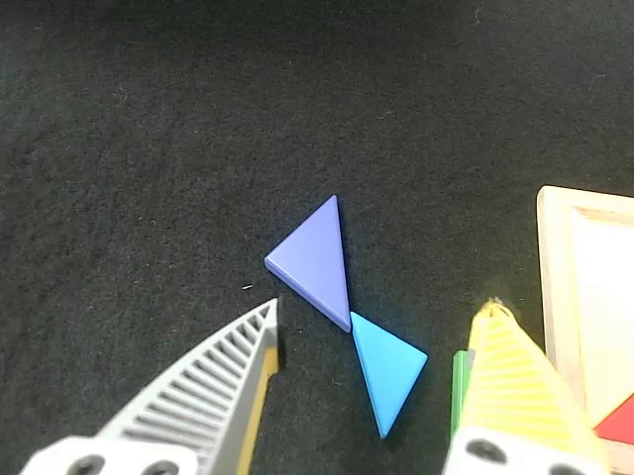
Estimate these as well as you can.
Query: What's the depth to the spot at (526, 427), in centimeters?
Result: About 8.5 centimeters.
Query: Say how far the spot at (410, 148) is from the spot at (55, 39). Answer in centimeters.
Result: About 23.4 centimeters.
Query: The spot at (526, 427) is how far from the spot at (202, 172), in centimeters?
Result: About 18.5 centimeters.
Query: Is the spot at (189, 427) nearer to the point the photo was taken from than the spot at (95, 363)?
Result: Yes.
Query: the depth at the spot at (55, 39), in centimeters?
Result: About 28.8 centimeters.
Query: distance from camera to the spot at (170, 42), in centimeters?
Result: About 28.5 centimeters.
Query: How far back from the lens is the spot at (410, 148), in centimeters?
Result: About 23.5 centimeters.
